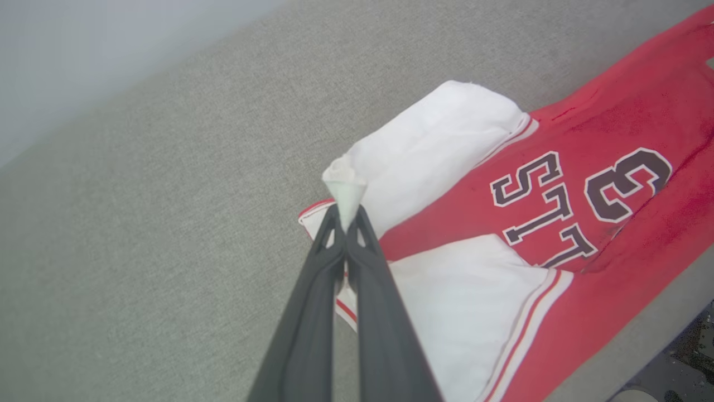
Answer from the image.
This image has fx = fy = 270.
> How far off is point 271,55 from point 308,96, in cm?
Estimated: 8.0 centimetres.
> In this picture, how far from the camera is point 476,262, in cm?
20.7 centimetres.
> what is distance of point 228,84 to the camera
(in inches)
The depth is 11.7 inches.
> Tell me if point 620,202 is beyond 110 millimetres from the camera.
yes
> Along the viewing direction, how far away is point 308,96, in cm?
Looks like 27.7 centimetres.
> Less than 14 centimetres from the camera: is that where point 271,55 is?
no
